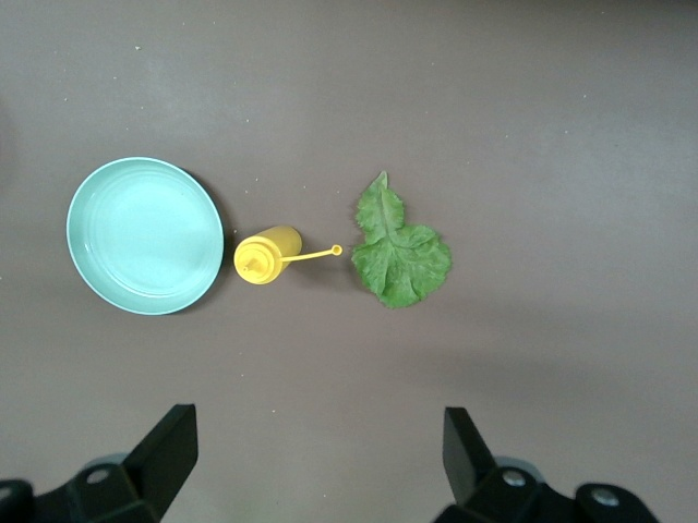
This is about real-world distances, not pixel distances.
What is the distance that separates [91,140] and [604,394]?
75.2 centimetres

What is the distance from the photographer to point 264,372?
1.894 ft

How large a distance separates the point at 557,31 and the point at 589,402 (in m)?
0.477

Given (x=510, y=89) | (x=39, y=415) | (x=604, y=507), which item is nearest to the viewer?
(x=604, y=507)

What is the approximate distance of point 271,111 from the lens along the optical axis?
515mm

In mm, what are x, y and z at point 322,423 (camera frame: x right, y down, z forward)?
(-41, 224, 588)

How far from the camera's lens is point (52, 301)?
56.8 cm

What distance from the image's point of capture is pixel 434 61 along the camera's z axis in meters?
0.500

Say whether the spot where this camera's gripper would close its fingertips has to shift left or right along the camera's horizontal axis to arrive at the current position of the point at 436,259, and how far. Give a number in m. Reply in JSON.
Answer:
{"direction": "right", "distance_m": 0.118}

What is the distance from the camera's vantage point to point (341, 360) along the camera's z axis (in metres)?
0.570

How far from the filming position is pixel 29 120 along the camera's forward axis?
525 mm

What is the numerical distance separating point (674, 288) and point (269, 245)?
0.515 metres

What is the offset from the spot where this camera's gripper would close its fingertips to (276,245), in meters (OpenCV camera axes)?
(-0.062, -0.077, 0.247)

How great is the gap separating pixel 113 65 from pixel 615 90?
60.7cm

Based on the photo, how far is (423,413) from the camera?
1.905 ft

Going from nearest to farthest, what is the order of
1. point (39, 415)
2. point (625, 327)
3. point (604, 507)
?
point (604, 507)
point (625, 327)
point (39, 415)

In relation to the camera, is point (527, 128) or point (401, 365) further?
point (401, 365)

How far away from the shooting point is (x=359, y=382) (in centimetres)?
57.5

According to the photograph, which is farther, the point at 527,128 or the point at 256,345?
the point at 256,345

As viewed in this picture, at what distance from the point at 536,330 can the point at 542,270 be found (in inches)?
3.18

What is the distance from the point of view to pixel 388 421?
584 millimetres

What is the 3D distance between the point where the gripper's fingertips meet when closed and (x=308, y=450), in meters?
0.482

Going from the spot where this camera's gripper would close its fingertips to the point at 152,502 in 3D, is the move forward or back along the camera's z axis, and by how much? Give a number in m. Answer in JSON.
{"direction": "back", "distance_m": 0.048}

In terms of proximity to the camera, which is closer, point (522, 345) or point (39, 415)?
point (522, 345)

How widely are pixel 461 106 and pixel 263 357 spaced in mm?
412

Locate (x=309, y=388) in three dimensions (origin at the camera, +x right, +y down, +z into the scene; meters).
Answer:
(-0.058, 0.172, 0.579)

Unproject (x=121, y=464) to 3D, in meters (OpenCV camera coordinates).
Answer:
(-0.062, 0.054, 0.112)
